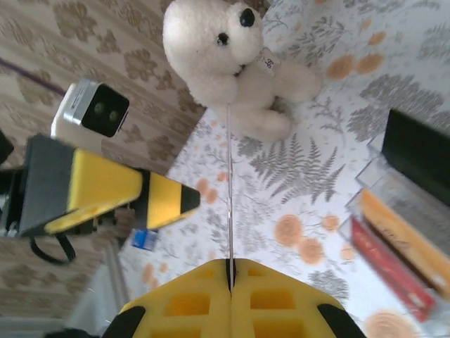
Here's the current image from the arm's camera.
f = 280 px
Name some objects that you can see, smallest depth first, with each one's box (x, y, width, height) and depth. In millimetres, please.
- red box: [351, 216, 84, 106], 214 mm
- white teddy bear: [163, 0, 158, 142], 316 mm

